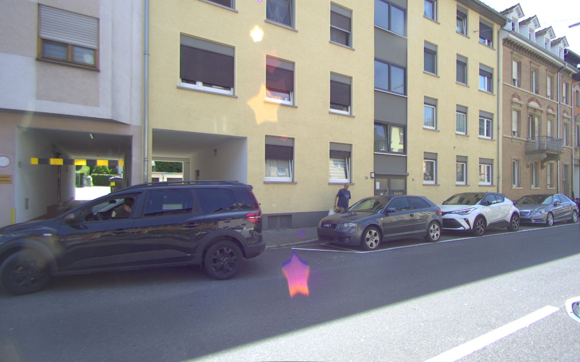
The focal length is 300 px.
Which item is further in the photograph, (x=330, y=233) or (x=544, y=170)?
(x=544, y=170)

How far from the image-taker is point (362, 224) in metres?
7.62

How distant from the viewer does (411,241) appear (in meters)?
8.53

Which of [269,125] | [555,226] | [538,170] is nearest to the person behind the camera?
[269,125]

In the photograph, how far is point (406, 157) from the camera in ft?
47.9

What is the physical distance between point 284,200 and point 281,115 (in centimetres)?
303

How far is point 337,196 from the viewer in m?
11.3

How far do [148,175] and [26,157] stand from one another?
3.23 m

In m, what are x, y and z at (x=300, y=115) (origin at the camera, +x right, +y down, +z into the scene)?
(0.30, -2.50, 11.33)

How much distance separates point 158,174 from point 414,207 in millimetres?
23269

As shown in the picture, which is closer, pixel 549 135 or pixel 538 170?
pixel 549 135

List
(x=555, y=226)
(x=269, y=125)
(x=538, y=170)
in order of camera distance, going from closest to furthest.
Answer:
1. (x=269, y=125)
2. (x=555, y=226)
3. (x=538, y=170)

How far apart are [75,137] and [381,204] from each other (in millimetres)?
11459

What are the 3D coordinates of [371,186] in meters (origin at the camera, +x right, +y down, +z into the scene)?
(3.52, 0.13, 13.29)

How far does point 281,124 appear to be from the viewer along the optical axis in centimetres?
1088

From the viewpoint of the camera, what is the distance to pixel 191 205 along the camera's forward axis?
16.8 ft

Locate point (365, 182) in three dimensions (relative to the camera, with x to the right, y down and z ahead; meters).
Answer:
(3.22, -0.01, 13.11)

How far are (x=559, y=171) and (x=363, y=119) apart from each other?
21792 millimetres

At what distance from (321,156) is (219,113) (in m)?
4.33

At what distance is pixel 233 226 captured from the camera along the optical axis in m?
5.07

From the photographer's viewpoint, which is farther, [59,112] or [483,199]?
[483,199]

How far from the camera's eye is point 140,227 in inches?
188

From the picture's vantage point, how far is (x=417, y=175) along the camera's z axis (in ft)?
49.2
